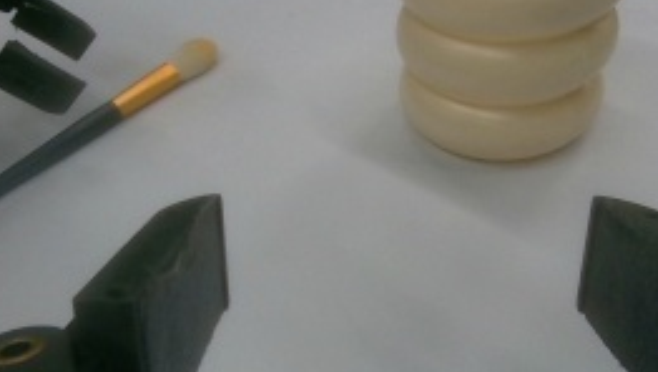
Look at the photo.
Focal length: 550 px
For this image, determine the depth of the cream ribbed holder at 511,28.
It's about 0.215 m away.
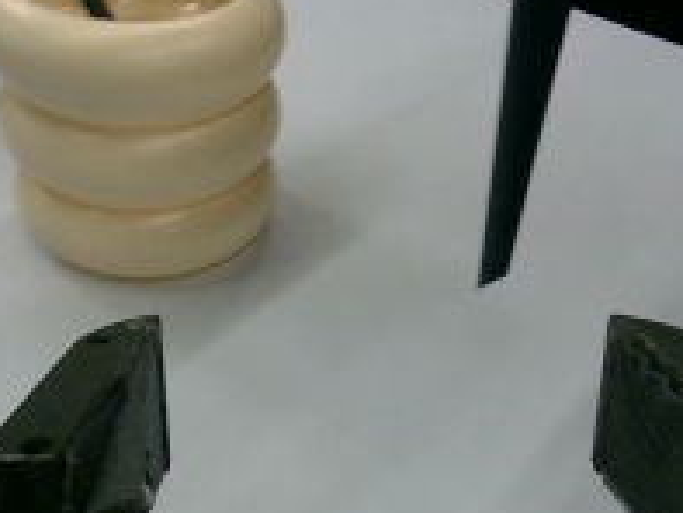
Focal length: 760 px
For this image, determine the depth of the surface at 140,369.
It's about 0.091 m away.
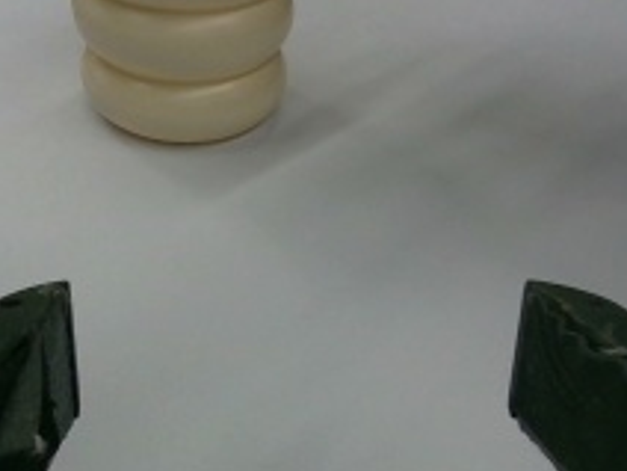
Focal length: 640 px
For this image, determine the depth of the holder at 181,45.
It's about 0.269 m away.
